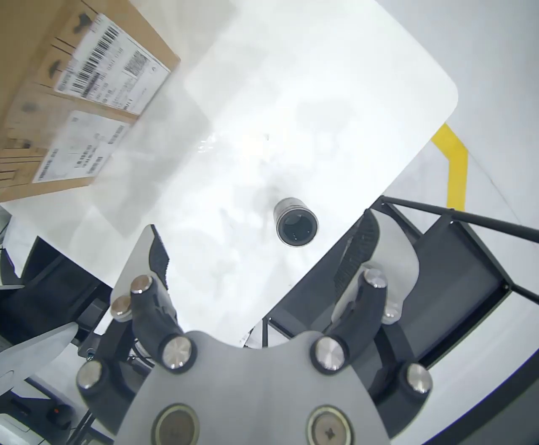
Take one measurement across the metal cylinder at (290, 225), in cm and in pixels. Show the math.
Actual size ≈ 4.9 cm
Edges: (279, 237), (308, 208)
Apparent size = √((308 − 279)² + (237 − 208)²) = 41 px
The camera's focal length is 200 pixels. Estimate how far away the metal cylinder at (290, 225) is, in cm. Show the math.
Depth = focal length × actual size / apparent size = 200 × 4.9 / 41 = 23.9 cm
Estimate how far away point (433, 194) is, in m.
0.89
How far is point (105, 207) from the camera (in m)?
0.31
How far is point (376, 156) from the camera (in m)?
0.28
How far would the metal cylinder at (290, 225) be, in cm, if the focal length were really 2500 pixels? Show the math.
Depth = focal length × actual size / apparent size = 2500 × 4.9 / 41 = 298.8 cm
